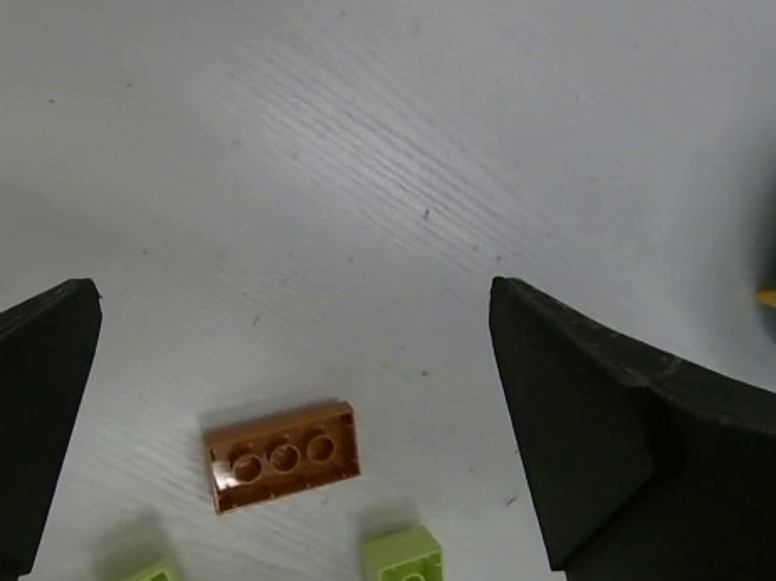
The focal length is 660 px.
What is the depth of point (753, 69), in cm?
34.0
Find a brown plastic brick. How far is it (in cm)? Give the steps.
Location: (279, 455)
Endpoints: (212, 473), (355, 437)
Span in pixels = √((355 − 212)² + (473 − 437)²) = 147 px
Actual span ≈ 6.3 cm
Depth = focal length × actual span ÷ span in pixels = 660 × 6.3 ÷ 147 = 28.3 cm
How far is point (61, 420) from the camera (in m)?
0.131
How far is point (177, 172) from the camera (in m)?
0.257
